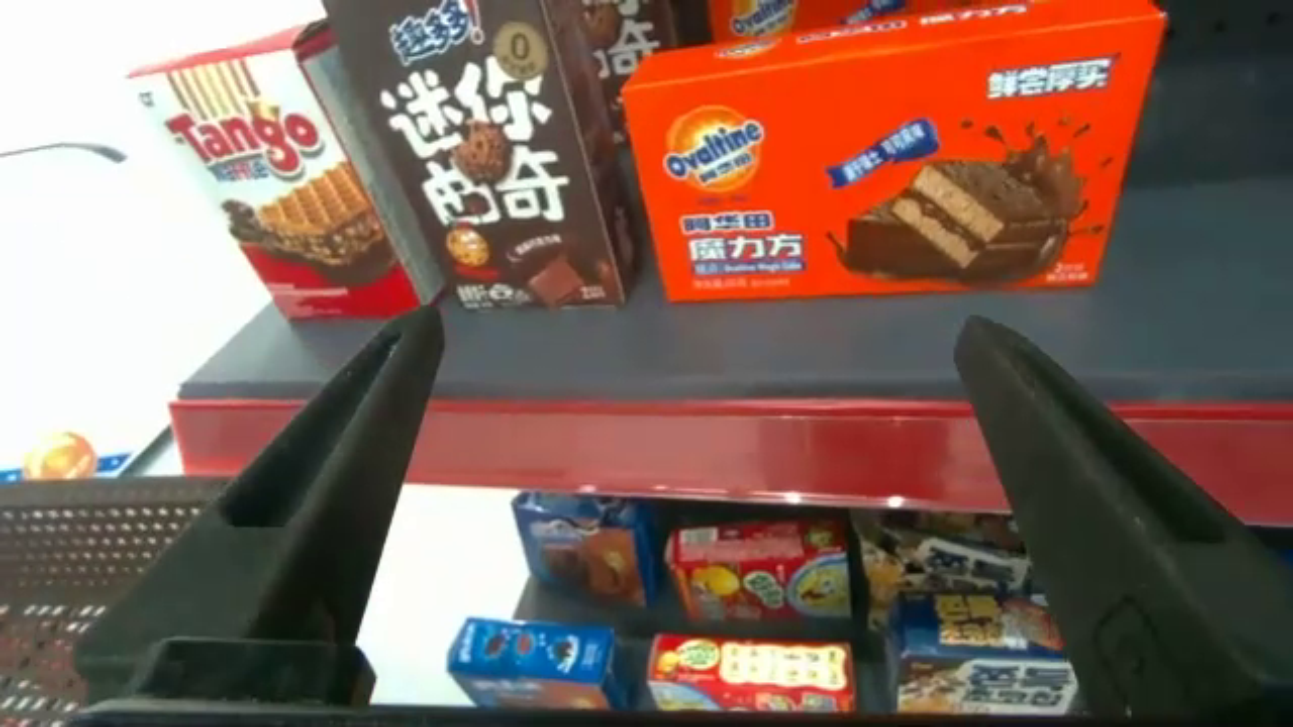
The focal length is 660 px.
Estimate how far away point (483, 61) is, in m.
0.251
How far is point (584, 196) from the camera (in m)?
0.279
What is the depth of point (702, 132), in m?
0.254
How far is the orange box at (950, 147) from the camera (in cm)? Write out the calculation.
Real size ≈ 17.3 cm
Opposite edges: (638, 161), (1132, 140)
Size in pixels = √((1132 − 638)² + (161 − 140)²) = 494 px
Distance = focal length × real size ÷ size in pixels = 660 × 17.3 ÷ 494 = 23.1 cm
